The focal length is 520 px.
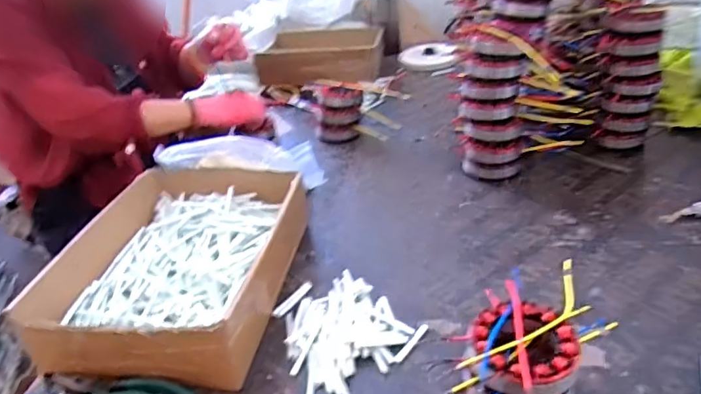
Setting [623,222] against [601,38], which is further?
[601,38]

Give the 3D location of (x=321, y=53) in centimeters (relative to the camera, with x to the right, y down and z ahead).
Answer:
(-7.2, -35.9, 128.9)

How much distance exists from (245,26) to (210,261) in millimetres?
1090

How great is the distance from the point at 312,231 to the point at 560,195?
37.5 centimetres

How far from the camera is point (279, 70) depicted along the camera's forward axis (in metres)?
1.287

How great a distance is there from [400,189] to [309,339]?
0.339 meters

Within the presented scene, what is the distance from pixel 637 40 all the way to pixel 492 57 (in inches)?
9.05

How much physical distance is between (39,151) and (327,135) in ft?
1.792

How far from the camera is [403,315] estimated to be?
1.953 feet

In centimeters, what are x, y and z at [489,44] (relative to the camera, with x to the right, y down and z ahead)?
(20.3, -22.3, 75.9)

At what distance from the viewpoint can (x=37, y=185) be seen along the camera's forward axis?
1.011m

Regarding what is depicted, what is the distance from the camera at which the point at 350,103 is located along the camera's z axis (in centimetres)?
98.2

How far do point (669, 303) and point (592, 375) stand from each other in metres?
0.150

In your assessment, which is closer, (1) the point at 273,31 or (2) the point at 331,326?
(2) the point at 331,326

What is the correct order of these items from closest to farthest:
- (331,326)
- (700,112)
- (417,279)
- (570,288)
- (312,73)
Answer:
(570,288), (331,326), (417,279), (700,112), (312,73)

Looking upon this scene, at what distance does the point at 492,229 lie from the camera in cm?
72.6

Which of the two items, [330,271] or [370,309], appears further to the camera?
[330,271]

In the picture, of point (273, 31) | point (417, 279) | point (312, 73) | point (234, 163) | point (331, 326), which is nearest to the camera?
point (331, 326)

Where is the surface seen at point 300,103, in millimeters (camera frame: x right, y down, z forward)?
(-113, -211, 1171)

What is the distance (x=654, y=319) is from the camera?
1.834 ft

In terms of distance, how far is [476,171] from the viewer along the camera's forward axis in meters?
0.848

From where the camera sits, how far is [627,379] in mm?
498

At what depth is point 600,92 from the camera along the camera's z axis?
0.849 meters
